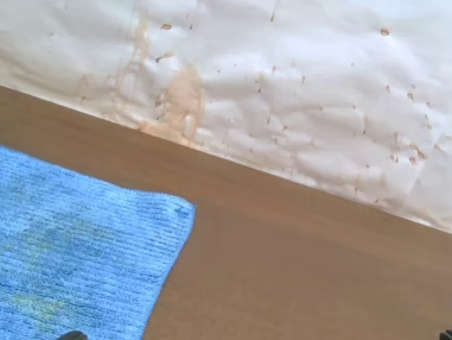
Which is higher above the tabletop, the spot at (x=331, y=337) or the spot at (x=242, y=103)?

the spot at (x=242, y=103)

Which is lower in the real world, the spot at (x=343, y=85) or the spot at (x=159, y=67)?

the spot at (x=159, y=67)

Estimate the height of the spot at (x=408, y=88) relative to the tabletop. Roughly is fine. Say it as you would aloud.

nineteen centimetres

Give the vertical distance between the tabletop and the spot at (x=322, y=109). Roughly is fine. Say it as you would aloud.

twelve centimetres

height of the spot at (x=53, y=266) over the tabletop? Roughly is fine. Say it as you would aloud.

zero centimetres

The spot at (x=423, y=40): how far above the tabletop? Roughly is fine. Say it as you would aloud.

twenty-five centimetres

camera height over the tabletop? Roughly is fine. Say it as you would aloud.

twenty-five centimetres

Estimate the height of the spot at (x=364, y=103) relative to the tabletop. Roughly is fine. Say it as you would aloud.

fifteen centimetres

